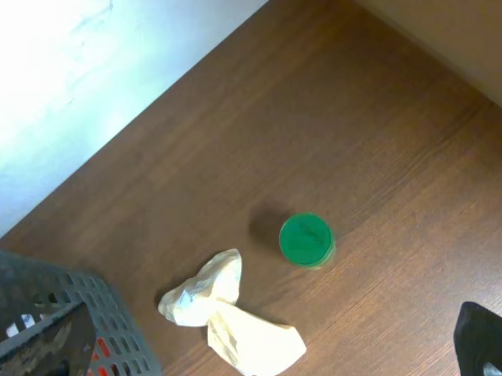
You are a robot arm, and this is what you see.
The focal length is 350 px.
Please report the left/right offset of the basket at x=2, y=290 from the gripper. Answer: 26.8 centimeters left to line up with the basket.
Lateral offset, tool tip to the green-lidded jar? Answer: 3.3 centimeters right to line up with the green-lidded jar.
Tell me the distance from the camera to the basket. Answer: Depth: 33.5 centimeters.
At what distance from the camera does the green-lidded jar appear? Answer: Close to 43.6 centimeters.
